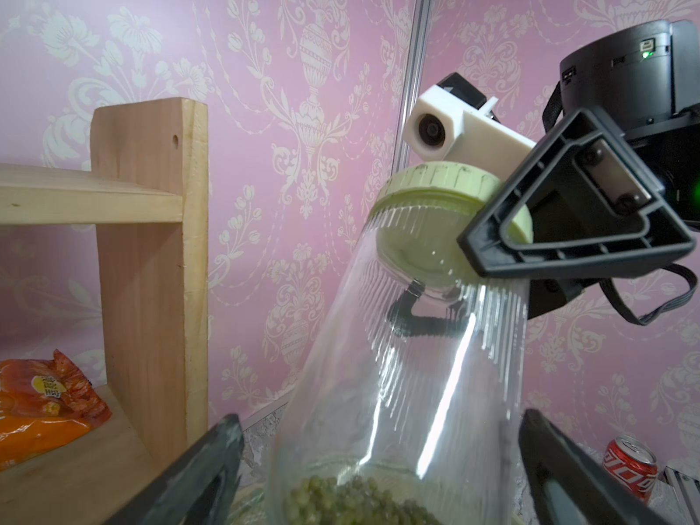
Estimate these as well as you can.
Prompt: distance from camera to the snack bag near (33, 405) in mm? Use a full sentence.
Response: The camera sees the snack bag near (33, 405) at a depth of 239mm.

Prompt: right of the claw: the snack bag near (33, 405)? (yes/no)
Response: No

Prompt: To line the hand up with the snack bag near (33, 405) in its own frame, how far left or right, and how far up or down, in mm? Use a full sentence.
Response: The alignment correction needed for the snack bag near (33, 405) in the end effector's frame is 284mm left and 121mm down.

